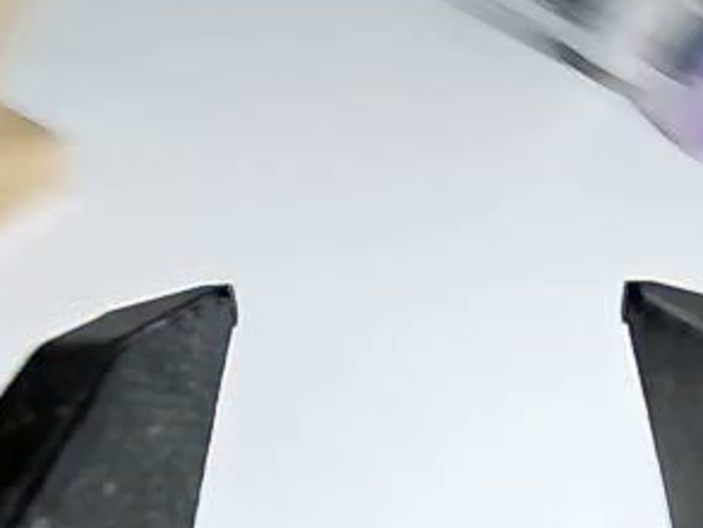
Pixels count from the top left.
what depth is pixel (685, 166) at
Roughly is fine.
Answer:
~0.46 m.
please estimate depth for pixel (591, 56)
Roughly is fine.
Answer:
~0.56 m.
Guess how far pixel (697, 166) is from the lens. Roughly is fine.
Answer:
~0.46 m.
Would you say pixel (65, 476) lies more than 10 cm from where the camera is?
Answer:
No.
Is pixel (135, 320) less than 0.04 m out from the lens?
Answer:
No.
